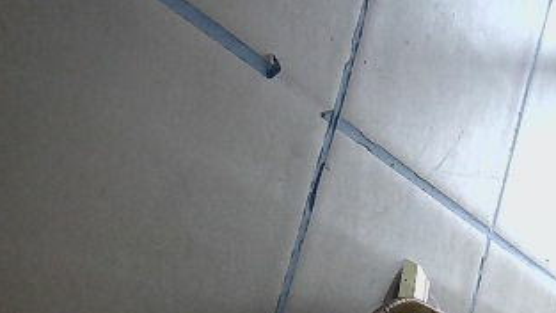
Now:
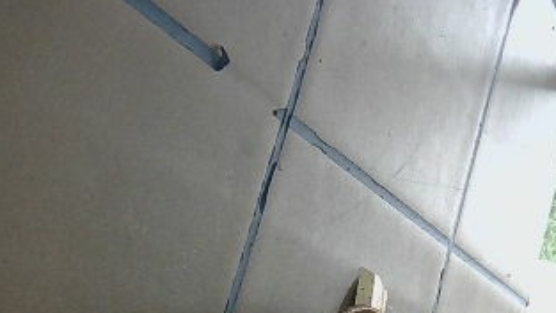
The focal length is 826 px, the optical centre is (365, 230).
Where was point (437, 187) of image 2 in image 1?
[477, 178]
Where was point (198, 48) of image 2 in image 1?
[251, 59]
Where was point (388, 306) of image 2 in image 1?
[430, 296]
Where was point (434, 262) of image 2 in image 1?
[474, 251]
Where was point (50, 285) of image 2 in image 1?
[120, 288]
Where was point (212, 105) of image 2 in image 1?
[264, 112]
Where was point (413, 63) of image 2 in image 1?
[453, 58]
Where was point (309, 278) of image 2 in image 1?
[356, 271]
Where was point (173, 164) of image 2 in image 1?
[229, 169]
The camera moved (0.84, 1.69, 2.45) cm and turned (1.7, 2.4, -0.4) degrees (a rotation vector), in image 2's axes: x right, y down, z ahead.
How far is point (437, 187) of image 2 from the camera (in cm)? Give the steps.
Same point in image 1: (477, 178)
Lens distortion: small
Without the rotation = (477, 178) rotated by (-1.7, -2.4, 0.4) degrees = (442, 203)
Disparity in y = 203 - 187 = 16 px
Pixels from centre = 203 - 230 = -27 px
Depth = (focal length * move down - pixels from centre * move ahead) / disparity = (826 * 1.69 - (-27) * 2.45) / 16 = (1395.94 - (-66.15)) / 16 = 1462.09 / 16 = 91.4 cm
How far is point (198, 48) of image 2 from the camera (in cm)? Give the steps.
Same point in image 1: (251, 59)
Lens distortion: small
Without the rotation = (251, 59) rotated by (-1.7, -2.4, 0.4) degrees = (217, 82)
Disparity in y = 82 - 48 = 34 px
Pixels from centre = 82 - 230 = -148 px
Depth = (focal length * move down - pixels from centre * move ahead) / disparity = (826 * 1.69 - (-148) * 2.45) / 34 = (1395.94 - (-362.6)) / 34 = 1758.54 / 34 = 51.7 cm
